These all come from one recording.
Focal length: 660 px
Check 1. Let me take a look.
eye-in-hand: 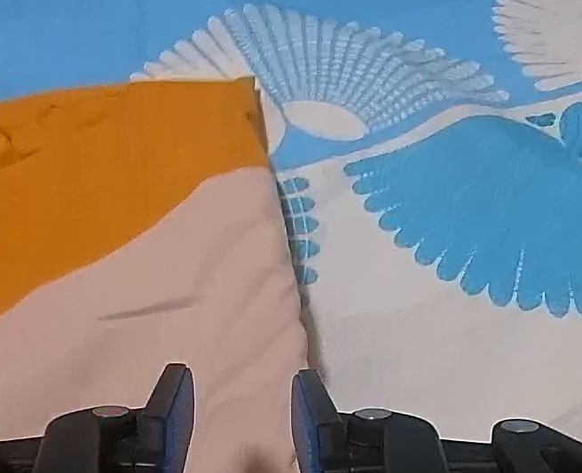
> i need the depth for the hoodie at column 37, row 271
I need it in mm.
305 millimetres
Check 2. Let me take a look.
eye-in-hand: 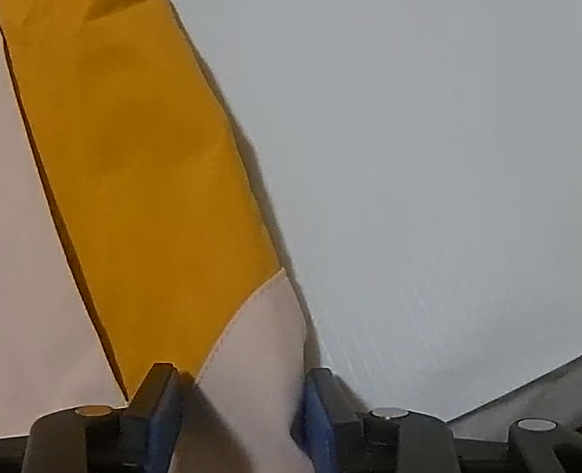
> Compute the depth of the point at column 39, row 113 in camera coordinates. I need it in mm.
208 millimetres
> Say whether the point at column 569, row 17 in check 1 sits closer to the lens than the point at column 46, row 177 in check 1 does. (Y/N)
N
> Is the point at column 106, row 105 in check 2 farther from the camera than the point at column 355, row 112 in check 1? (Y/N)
N
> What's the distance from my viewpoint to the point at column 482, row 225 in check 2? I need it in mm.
181 millimetres
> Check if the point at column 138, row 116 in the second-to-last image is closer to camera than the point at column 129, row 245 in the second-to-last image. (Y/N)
N
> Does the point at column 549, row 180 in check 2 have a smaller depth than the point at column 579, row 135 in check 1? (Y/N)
Y
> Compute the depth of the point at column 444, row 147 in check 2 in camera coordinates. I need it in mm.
192 millimetres
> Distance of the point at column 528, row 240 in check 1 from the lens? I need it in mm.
325 millimetres
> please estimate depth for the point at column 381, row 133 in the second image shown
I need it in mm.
196 millimetres
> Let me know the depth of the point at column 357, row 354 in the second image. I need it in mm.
171 millimetres
